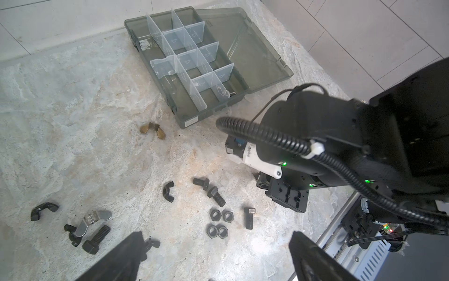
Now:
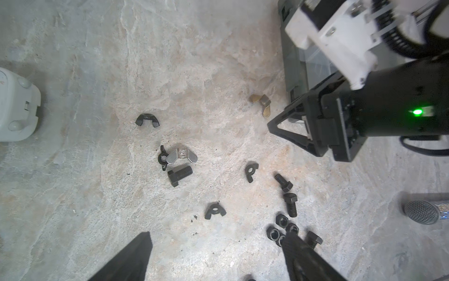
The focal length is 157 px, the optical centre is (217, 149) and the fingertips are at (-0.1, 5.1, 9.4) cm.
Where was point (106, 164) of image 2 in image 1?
[14, 278]
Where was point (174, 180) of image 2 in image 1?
[90, 249]
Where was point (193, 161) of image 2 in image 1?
[108, 218]
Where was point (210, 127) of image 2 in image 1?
[113, 177]
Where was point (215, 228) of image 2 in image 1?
[157, 262]
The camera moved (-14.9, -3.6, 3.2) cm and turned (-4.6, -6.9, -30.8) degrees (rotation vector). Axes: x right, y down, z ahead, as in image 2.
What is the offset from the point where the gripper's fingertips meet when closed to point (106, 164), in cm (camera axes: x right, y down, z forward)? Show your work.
In image 1: (14, 278)
Lens distortion: small
Corrected for the turn = (14, 278) rotated by (4.6, 6.9, 30.8) degrees = (36, 148)
Disparity in x = 36 - 106 = -70 px
Pixels from centre = 36 - 217 = -181 px
Depth = (focal length * move right - pixels from centre * move ahead) / disparity = (157 * (-14.9) - (-181) * 3.2) / (-70) = (-2339.3 - (-579.2)) / (-70) = -1760.1 / (-70) = 25.1 cm
Right of the camera ~ -17.7 cm
Down from the camera ~ 2.2 cm
Offset = (right, down, depth) - fingertips = (-17.7, 2.2, 25.1) - (-0.1, 5.1, 9.4) = (-17.6, -2.9, 15.7) cm
Between the fingers? no
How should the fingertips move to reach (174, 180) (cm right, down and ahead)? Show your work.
In image 1: (90, 249)
Lens distortion: small
Corrected for the turn = (90, 249) rotated by (4.6, 6.9, 30.8) degrees = (96, 161)
Disparity in x = 96 - 174 = -78 px
Pixels from centre = 96 - 217 = -121 px
Depth = (focal length * move right - pixels from centre * move ahead) / disparity = (157 * (-14.9) - (-121) * 3.2) / (-78) = (-2339.3 - (-387.2)) / (-78) = -1952.1 / (-78) = 25.0 cm
Right of the camera ~ -6.7 cm
Down from the camera ~ 4.6 cm
Offset = (right, down, depth) - fingertips = (-6.7, 4.6, 25.0) - (-0.1, 5.1, 9.4) = (-6.6, -0.5, 15.6) cm
Between the fingers? no
